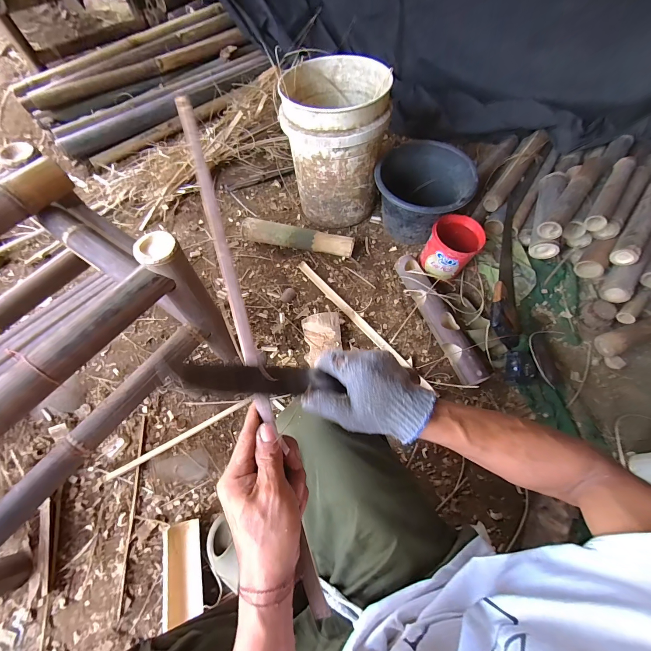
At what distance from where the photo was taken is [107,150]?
1144 millimetres

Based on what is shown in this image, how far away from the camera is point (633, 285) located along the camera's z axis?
2.563 feet

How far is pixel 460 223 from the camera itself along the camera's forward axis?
2.797 ft

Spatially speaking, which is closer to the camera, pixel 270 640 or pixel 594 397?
pixel 270 640

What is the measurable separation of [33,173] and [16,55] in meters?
1.73

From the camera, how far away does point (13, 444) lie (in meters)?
0.71

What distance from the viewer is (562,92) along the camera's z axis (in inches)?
41.50

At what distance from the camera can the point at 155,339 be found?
0.83 meters

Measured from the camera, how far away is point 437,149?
90.8 cm

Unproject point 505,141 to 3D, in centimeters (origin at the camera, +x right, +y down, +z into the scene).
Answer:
(66.5, -67.9, 107.7)

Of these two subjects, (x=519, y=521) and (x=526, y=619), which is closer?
(x=526, y=619)

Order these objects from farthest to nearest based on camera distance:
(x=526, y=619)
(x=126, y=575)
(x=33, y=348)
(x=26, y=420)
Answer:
(x=26, y=420), (x=126, y=575), (x=33, y=348), (x=526, y=619)

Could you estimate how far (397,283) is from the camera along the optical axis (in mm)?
918

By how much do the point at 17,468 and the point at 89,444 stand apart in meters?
0.34

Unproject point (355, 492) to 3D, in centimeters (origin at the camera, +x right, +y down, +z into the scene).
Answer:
(3.9, 22.0, 38.5)

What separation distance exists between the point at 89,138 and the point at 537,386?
5.560ft

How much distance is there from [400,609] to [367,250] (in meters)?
0.86

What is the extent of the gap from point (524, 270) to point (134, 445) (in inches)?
47.42

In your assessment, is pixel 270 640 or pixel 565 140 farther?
pixel 565 140

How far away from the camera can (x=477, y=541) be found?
42.1 cm

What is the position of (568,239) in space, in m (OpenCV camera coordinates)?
(0.737, -0.261, 0.889)

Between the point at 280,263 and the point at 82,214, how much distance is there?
0.50m

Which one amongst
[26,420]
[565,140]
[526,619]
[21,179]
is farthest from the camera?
[565,140]
